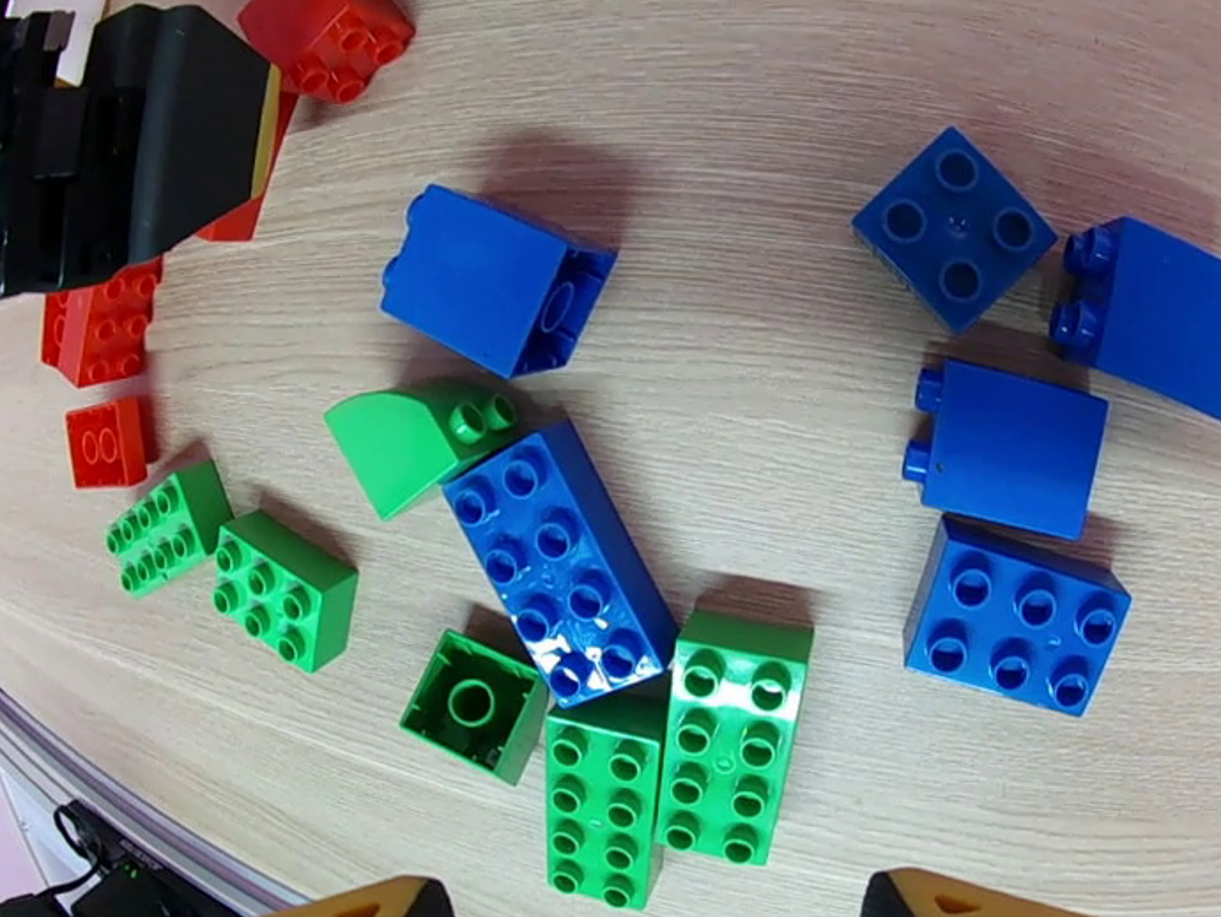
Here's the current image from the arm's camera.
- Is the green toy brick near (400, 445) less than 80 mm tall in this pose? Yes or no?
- yes
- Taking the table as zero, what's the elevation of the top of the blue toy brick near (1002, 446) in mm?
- 16 mm
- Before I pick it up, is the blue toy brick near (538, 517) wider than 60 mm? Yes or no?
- no
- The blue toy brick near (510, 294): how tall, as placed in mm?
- 32 mm
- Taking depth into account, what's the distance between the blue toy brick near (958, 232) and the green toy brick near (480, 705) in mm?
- 170 mm
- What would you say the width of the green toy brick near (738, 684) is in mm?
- 30 mm
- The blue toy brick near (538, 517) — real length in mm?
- 62 mm
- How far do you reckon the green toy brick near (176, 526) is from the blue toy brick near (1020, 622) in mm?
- 255 mm
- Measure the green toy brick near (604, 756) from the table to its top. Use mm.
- 24 mm
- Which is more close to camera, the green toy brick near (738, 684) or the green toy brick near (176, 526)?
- the green toy brick near (738, 684)
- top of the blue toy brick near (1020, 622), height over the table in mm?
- 23 mm
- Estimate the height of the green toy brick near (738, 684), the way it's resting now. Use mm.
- 23 mm
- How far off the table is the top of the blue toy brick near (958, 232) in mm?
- 23 mm
